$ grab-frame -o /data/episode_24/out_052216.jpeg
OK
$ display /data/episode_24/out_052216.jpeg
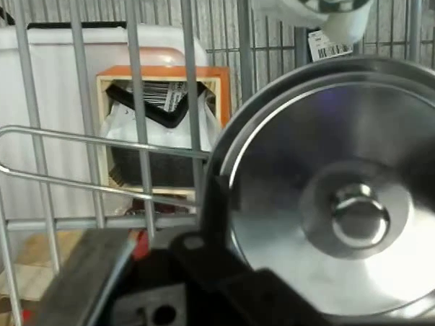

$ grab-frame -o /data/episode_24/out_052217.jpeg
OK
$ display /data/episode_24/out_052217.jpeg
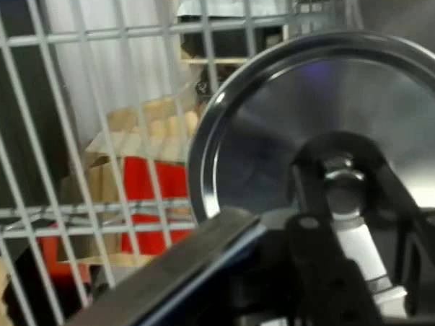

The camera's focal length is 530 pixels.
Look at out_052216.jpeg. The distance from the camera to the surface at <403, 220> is 184 millimeters.
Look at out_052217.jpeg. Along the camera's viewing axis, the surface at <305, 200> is 148 millimeters out.
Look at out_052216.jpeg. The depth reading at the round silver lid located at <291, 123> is 183 millimeters.
